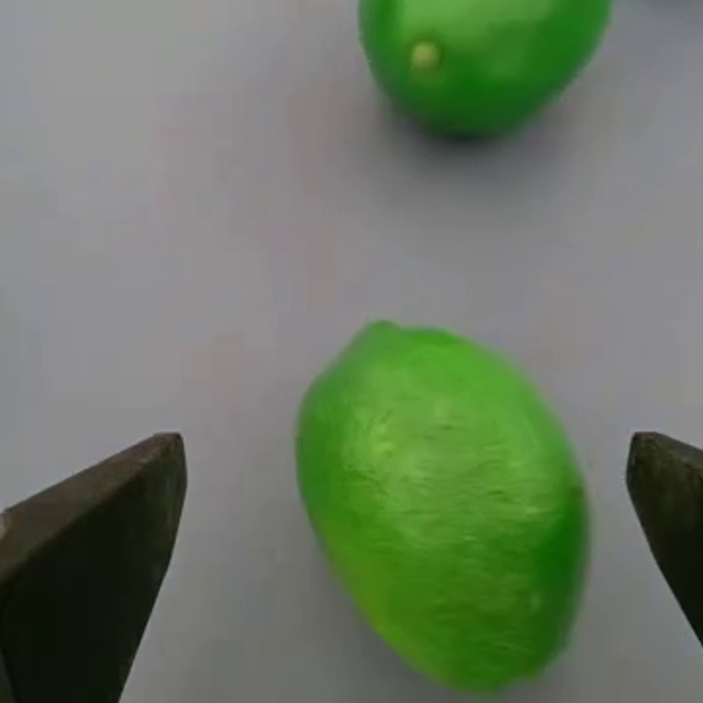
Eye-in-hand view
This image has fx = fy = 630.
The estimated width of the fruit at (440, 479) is 1.9 inches.
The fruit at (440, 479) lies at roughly 4.1 inches from the camera.
